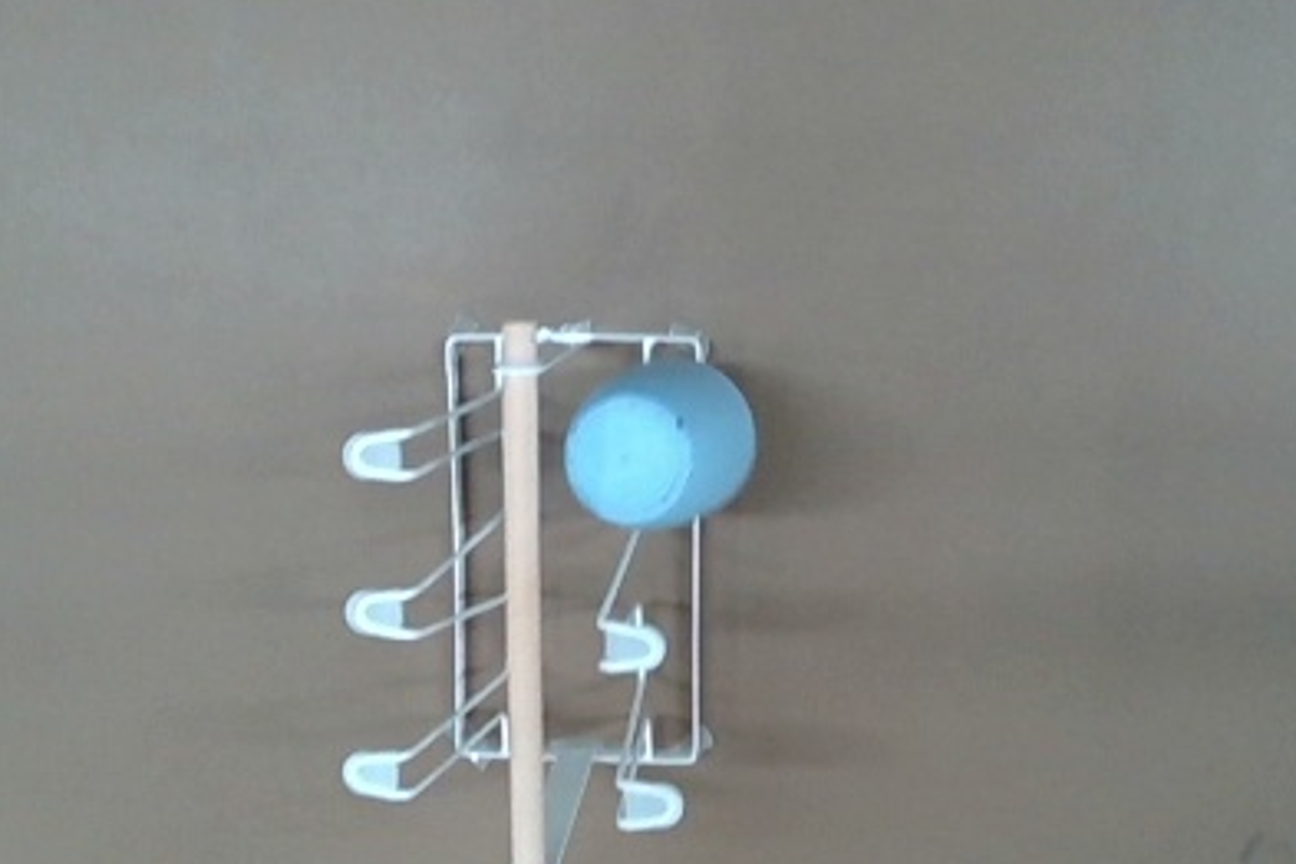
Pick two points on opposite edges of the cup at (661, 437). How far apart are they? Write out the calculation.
True span ≈ 7.2 cm
Opposite edges: (661, 361), (661, 529)
Span in pixels = 529 − 361 = 168 px
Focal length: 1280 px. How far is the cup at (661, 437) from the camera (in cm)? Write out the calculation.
Depth = focal length × true span ÷ span in pixels = 1280 × 7.2 ÷ 168 = 54.9 cm
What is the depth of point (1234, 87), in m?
0.616
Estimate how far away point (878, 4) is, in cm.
62.6
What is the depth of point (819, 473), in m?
0.669
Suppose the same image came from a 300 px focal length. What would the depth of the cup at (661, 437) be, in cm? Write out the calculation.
Depth = focal length × true span ÷ span in pixels = 300 × 7.2 ÷ 168 = 12.9 cm
